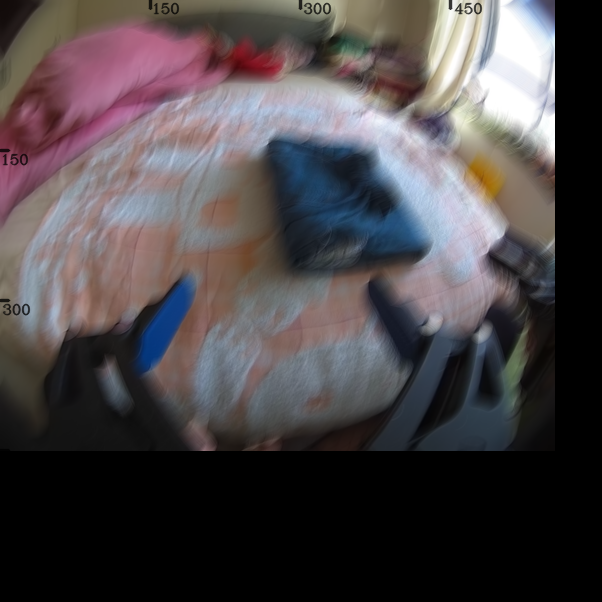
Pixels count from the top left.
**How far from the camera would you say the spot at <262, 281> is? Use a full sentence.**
From the viewpoint of this photo, the spot at <262, 281> is 7.5 in away.

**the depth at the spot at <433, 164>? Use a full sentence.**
The estimated depth of the spot at <433, 164> from the camera is 15.8 in.

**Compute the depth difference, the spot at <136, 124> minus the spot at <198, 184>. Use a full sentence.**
The depth offset of the spot at <136, 124> relative to the spot at <198, 184> is 5.4 in.

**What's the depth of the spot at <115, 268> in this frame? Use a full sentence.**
The distance between the lens and the spot at <115, 268> is 6.6 in.

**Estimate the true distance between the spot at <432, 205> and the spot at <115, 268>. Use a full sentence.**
The estimated distance from the spot at <115, 268> to the spot at <432, 205> is 18.1 in.

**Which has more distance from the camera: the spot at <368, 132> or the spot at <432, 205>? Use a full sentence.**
Of the spot at <432, 205> and the spot at <368, 132>, the one farther from the camera is the spot at <368, 132>.

